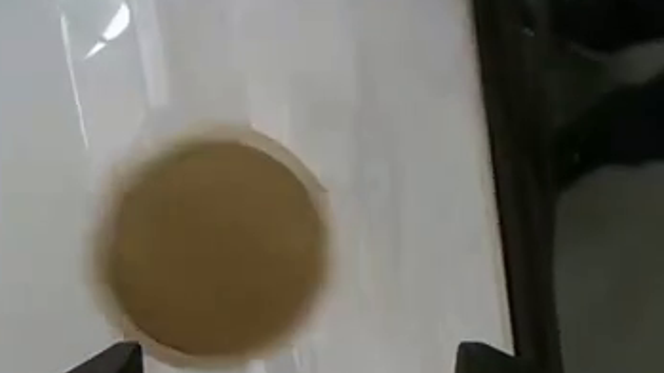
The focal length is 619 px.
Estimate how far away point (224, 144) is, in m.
0.144
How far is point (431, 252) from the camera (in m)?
0.272
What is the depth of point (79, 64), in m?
0.247
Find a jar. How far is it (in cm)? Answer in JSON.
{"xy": [216, 250], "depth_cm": 14.7}
